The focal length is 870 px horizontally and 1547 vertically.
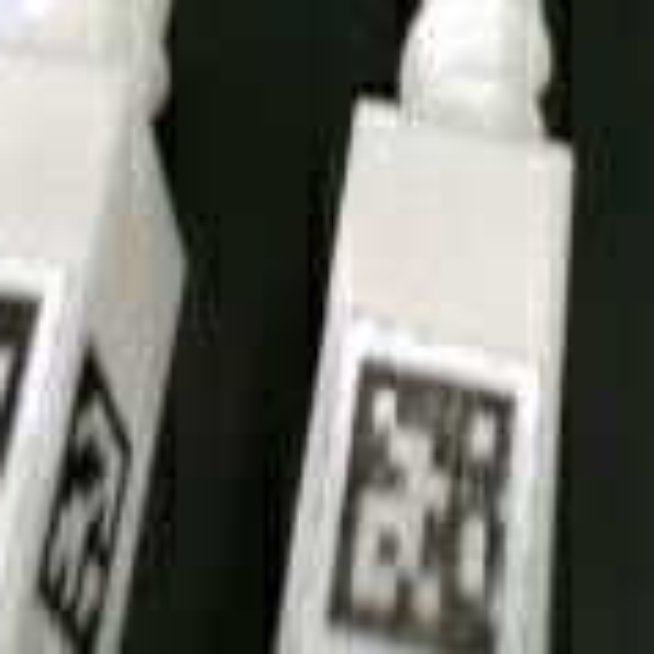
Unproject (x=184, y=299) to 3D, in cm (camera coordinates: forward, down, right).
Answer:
(14.7, -0.3, -2.3)

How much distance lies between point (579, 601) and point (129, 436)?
6.7 cm

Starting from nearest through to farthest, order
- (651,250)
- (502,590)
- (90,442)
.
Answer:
(502,590) < (90,442) < (651,250)

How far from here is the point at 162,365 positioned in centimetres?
13.9

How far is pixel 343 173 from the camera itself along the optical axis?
0.15 metres

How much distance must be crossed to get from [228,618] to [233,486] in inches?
0.46

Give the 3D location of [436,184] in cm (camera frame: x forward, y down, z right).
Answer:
(11.2, -1.0, 1.4)

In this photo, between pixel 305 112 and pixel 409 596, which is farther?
pixel 305 112

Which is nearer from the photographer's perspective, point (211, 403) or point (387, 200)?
point (387, 200)

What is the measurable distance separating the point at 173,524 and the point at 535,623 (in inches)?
2.45

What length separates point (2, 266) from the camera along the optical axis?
0.12 m

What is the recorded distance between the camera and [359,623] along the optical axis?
96 mm

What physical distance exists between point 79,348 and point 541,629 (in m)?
0.06

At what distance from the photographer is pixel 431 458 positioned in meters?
0.10

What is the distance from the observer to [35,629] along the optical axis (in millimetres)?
107

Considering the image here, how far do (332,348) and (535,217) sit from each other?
0.03 m

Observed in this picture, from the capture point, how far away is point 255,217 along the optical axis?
0.492 feet

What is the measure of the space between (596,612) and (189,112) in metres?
0.08

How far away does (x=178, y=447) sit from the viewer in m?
0.14

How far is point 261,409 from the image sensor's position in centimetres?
13.9

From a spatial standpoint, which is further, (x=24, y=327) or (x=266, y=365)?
(x=266, y=365)

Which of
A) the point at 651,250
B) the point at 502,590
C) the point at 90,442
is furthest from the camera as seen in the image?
the point at 651,250

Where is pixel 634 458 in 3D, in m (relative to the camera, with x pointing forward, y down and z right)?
(0.130, 0.012, 0.048)
